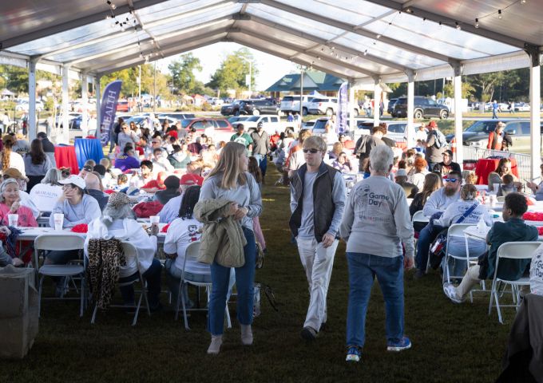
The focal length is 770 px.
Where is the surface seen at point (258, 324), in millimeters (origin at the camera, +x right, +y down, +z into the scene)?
(-113, 1142, 6586)

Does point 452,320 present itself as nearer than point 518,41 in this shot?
Yes

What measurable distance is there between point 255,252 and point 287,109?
49475mm

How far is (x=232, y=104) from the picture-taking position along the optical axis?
5569 cm

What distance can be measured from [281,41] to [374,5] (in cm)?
957

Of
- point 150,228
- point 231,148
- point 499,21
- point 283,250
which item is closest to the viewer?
point 231,148

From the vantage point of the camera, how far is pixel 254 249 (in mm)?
5496

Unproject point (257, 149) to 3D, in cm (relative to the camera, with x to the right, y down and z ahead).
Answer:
(-36, -109, 1986)

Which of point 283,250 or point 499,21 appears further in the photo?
point 499,21

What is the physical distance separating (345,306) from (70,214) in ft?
9.36

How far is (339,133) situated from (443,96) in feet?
128

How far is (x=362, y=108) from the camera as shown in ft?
225

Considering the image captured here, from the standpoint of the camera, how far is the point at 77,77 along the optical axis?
23984mm

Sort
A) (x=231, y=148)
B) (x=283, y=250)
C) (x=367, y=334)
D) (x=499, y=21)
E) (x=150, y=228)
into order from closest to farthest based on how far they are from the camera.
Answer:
(x=231, y=148) < (x=367, y=334) < (x=150, y=228) < (x=283, y=250) < (x=499, y=21)

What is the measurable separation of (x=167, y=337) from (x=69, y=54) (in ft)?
51.6

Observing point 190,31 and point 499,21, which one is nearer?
point 499,21

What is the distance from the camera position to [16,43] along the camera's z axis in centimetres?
1429

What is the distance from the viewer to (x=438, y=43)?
16062 millimetres

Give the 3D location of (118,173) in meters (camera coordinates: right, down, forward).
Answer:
(-2.59, -0.30, 12.98)

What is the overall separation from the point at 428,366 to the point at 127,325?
2.58 meters

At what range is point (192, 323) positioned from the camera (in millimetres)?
6625

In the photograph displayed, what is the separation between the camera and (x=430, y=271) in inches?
359

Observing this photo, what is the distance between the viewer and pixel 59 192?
9.12m
